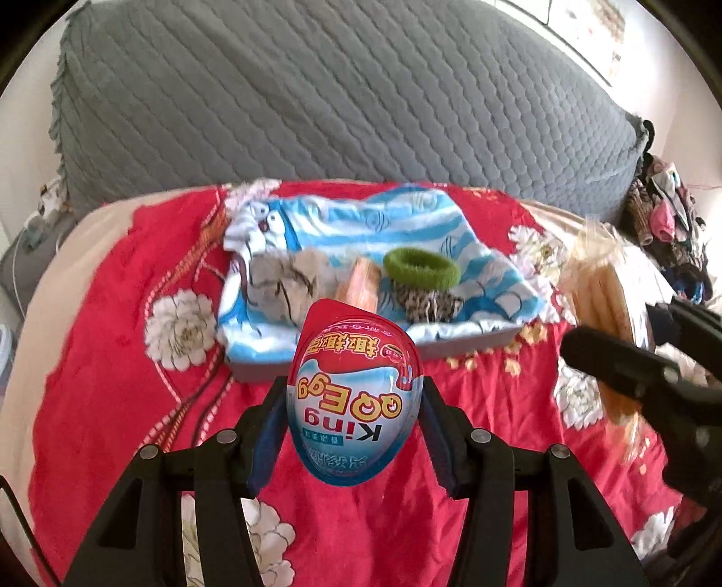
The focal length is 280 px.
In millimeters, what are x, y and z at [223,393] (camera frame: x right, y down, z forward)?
(-124, 78, 230)

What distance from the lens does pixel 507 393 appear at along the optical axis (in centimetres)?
25.3

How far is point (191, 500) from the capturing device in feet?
0.508

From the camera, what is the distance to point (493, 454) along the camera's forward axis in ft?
0.214

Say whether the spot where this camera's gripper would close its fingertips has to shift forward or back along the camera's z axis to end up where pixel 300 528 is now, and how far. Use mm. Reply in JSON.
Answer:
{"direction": "forward", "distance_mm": 33}

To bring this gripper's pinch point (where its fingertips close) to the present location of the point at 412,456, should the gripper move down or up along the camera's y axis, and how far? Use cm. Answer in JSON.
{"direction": "down", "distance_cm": 8.9}

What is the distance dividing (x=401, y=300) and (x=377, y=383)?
0.731 feet

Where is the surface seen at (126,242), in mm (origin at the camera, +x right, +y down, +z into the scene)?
(-364, -105, 320)

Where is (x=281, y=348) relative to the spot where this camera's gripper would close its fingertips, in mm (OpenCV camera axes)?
(-60, -3, 86)

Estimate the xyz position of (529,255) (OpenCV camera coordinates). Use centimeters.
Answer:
(29.5, -9.1, 40.7)

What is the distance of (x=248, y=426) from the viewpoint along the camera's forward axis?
0.080 meters

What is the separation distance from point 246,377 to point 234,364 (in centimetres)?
2.5

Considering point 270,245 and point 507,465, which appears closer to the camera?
point 507,465

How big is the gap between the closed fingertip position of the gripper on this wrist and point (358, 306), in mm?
146

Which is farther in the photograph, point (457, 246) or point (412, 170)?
point (412, 170)

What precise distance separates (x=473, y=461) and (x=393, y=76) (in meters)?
0.649

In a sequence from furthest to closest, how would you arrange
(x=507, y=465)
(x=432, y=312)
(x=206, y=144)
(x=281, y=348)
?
(x=206, y=144)
(x=432, y=312)
(x=281, y=348)
(x=507, y=465)

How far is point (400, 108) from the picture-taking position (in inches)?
19.26

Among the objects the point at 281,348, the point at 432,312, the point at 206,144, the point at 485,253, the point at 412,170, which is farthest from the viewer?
the point at 412,170

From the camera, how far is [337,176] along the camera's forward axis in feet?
1.870

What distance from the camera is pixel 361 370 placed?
90 millimetres

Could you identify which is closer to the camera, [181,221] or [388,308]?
[388,308]

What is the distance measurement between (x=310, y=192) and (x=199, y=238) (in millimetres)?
215

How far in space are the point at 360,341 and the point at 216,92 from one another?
0.578 metres

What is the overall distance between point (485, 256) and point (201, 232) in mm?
392

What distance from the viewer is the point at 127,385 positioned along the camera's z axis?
195mm

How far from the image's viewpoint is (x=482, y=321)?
0.874ft
